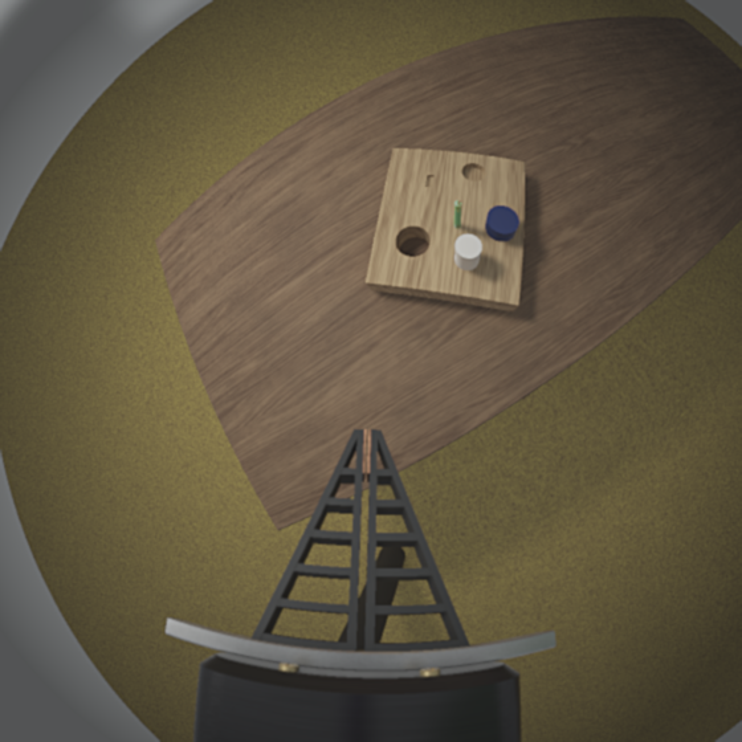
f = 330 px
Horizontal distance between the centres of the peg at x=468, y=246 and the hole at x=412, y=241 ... 6.8 cm
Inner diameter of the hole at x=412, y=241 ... 4.2 cm
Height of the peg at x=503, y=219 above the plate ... 2.3 cm
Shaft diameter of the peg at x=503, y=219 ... 3.8 cm
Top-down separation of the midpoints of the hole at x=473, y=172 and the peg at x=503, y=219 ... 8.8 cm
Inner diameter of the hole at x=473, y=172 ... 3.1 cm
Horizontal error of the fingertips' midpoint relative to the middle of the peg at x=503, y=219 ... 23.1 cm
